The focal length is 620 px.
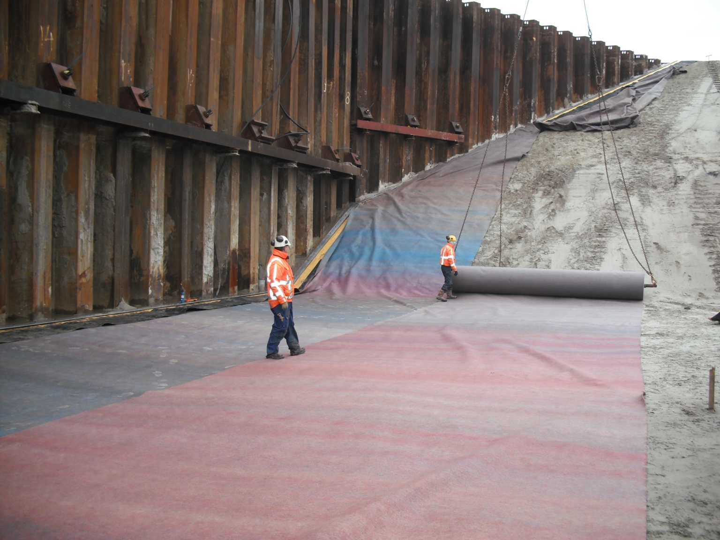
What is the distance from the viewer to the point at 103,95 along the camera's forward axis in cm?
904

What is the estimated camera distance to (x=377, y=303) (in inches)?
463

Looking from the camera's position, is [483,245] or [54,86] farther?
[483,245]

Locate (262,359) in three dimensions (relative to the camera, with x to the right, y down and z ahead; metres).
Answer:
(-1.05, 0.96, 6.74)

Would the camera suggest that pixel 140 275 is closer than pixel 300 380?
No

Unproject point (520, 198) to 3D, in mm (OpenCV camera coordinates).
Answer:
(4135, -1841, 16078)

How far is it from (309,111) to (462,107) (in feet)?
24.4

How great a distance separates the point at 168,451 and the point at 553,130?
61.3 ft

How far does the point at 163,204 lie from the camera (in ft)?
32.8

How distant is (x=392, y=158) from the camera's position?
18.5m

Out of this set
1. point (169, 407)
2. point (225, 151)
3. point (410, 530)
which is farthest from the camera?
point (225, 151)

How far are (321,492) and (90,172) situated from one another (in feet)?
22.6

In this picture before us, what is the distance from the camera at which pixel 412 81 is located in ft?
61.5

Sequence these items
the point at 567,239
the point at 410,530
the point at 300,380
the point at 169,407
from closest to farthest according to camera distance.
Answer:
1. the point at 410,530
2. the point at 169,407
3. the point at 300,380
4. the point at 567,239

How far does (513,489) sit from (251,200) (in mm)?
9853

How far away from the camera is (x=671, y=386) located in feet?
17.5

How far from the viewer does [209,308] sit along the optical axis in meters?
10.1

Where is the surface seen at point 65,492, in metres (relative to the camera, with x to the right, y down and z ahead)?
(-1.53, 1.16, 3.25)

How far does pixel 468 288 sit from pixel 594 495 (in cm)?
911

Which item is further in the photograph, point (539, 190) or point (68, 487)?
point (539, 190)

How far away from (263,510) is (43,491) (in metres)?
1.20

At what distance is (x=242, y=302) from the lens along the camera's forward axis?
11.2 m

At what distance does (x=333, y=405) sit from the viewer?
15.8 ft
